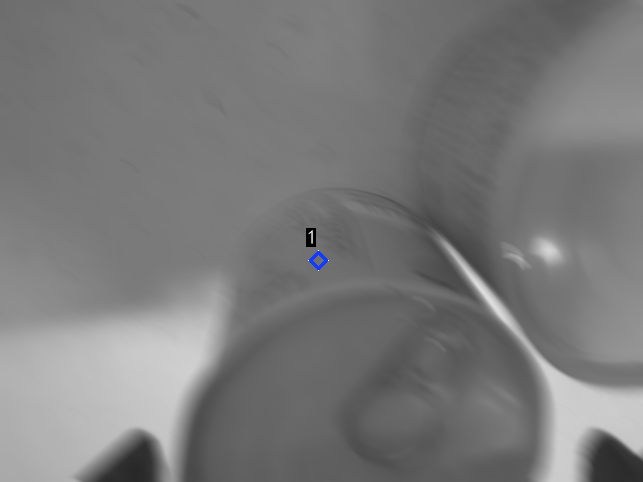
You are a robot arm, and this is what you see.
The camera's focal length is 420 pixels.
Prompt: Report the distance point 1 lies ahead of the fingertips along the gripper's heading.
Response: 0.010 m.

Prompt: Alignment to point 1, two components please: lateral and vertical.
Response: Left 0.007 m / up 0.042 m.

